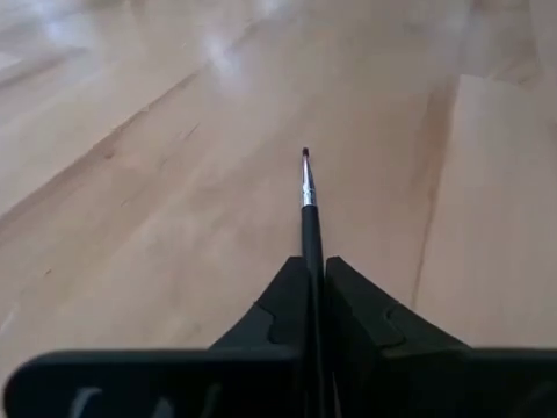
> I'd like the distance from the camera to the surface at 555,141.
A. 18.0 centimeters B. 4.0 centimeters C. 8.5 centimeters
A
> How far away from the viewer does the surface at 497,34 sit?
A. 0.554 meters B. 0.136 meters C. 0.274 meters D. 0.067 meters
C
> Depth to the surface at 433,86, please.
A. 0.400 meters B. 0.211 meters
B
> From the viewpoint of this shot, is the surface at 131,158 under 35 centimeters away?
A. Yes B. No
A
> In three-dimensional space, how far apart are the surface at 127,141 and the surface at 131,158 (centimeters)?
1.3 centimeters.
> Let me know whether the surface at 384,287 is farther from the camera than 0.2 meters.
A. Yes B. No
B
